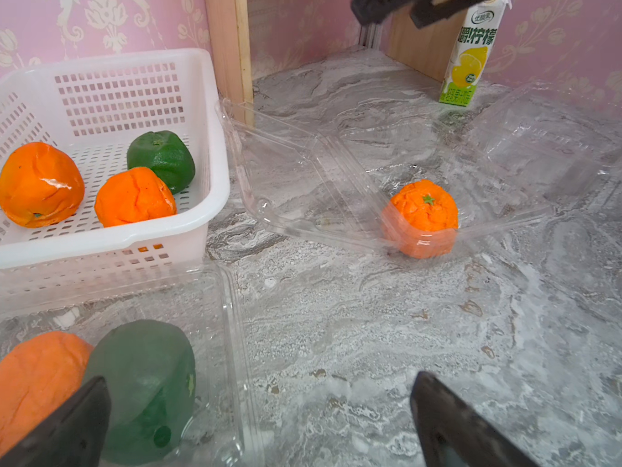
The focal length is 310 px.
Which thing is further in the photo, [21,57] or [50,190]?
[21,57]

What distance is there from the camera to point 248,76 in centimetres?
39.4

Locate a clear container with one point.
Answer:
(229,319)

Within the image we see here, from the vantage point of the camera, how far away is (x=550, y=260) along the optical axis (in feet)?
1.059

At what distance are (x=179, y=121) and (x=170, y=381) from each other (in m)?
0.378

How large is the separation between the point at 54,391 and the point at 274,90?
1.758 ft

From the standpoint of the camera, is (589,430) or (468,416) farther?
(589,430)

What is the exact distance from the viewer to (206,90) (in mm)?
305

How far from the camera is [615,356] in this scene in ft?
0.867

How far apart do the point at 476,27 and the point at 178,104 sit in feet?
1.443

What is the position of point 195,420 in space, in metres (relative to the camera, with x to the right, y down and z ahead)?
(-0.079, 0.116, 0.203)

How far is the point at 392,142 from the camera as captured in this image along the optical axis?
0.452 meters

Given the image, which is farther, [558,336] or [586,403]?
[558,336]

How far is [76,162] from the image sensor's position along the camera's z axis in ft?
1.223

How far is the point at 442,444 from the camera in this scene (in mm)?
92

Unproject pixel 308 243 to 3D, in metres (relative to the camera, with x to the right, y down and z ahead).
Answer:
(-0.006, 0.009, 0.315)

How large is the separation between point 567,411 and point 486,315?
0.220ft

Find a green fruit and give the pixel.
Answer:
[144, 385]

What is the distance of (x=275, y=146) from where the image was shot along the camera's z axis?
433mm
